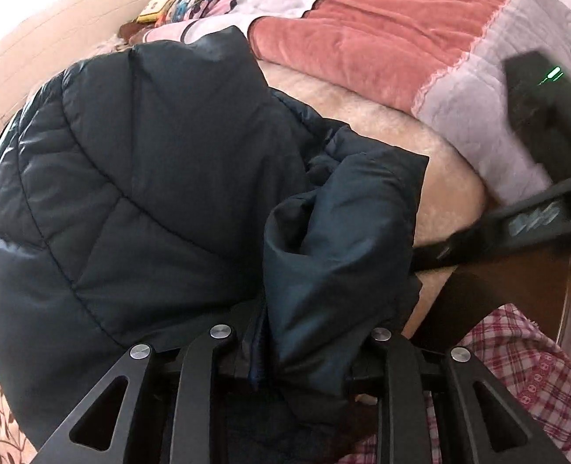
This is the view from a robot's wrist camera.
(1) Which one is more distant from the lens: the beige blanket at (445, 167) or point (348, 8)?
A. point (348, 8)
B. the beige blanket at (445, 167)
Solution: A. point (348, 8)
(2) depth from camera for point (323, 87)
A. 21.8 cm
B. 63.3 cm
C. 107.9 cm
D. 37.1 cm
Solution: D. 37.1 cm
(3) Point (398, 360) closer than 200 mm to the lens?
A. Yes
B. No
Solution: A. Yes
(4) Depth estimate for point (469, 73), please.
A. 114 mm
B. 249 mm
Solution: B. 249 mm
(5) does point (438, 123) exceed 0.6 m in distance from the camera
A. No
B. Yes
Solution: A. No
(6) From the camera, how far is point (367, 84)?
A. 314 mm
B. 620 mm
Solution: A. 314 mm
